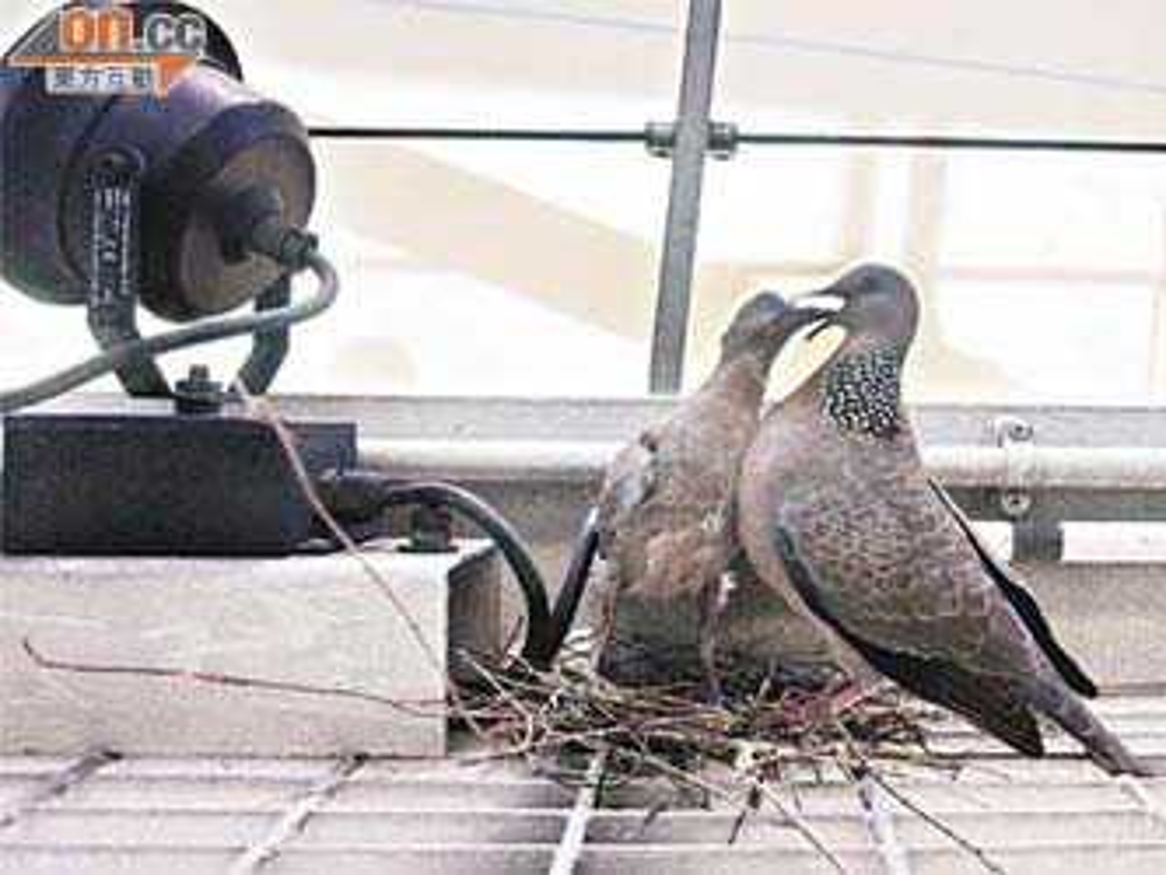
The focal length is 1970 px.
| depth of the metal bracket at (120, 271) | 0.939 metres |
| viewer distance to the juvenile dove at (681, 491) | 0.943 metres |
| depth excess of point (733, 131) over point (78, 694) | 0.352 metres |
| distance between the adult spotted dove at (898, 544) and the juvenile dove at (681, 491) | 0.113 metres |
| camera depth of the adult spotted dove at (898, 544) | 0.899 metres |
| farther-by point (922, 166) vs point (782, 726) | 0.437 metres |
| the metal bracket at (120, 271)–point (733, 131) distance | 0.445 metres |
